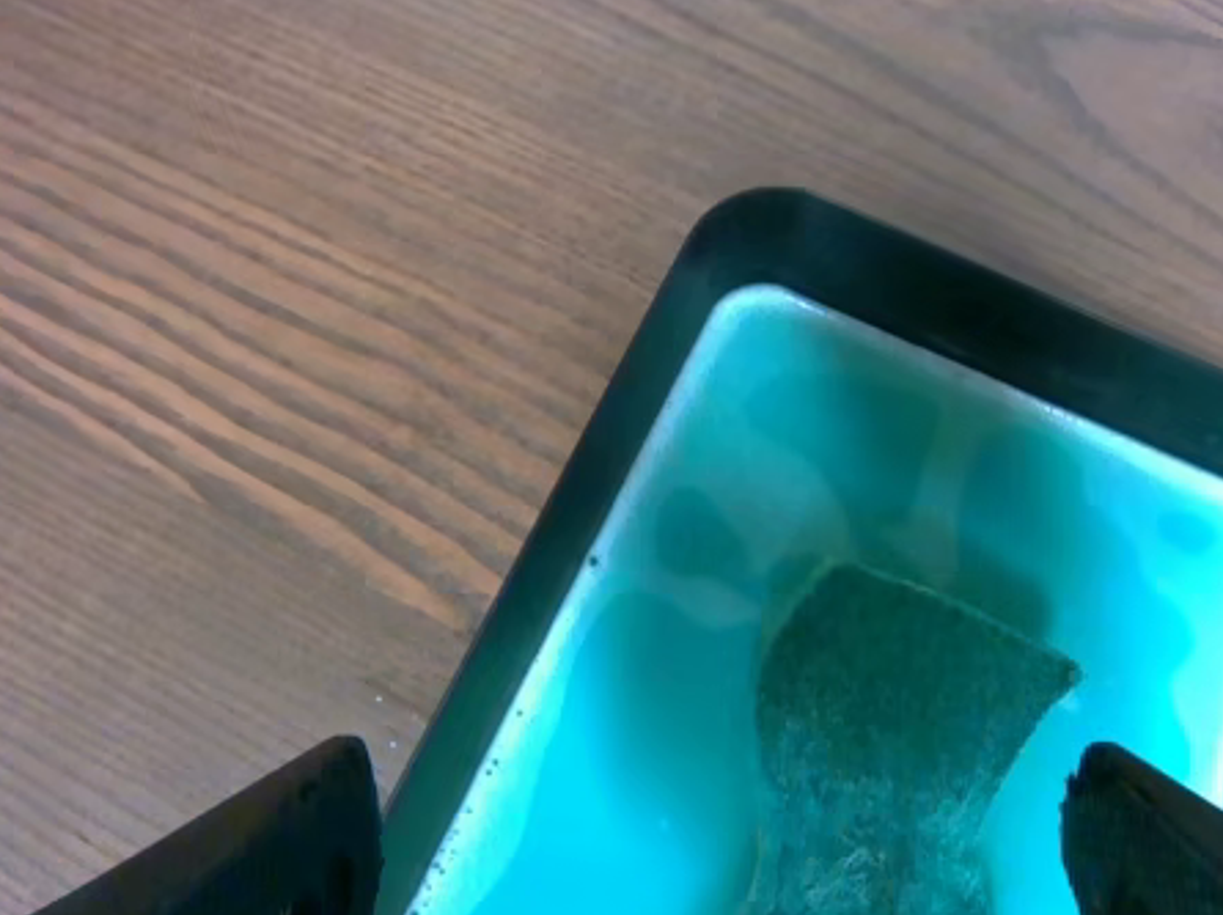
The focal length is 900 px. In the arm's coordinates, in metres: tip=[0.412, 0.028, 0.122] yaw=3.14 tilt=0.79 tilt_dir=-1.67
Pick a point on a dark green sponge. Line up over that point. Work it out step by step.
Dark green sponge: at (897, 776)
Going straight down, the gripper lands at: (667, 785)
Offset right in the picture ≈ 0.048 m
Offset up in the picture ≈ 0.002 m
Picture right, in the arm's axes = (cos(yaw), sin(yaw)) = (cos(3.14), sin(3.14)) = (-1.000, 0.002)
Picture up, in the arm's axes = (-sin(yaw), cos(yaw)) = (-0.002, -1.000)
Move = offset right × picture right + offset up × picture up = 0.048 × (-1.000, 0.002) + 0.002 × (-0.002, -1.000) = (-0.048, -0.002) m
New position = tip + move = (0.412, 0.028) + (-0.048, -0.002) = (0.364, 0.026) m
Length of the move = √((-0.048)² + (-0.002)²) = 0.048 m
Lined up to begin with (within 0.02 m)? 0.048 ≥ 0.02, so no
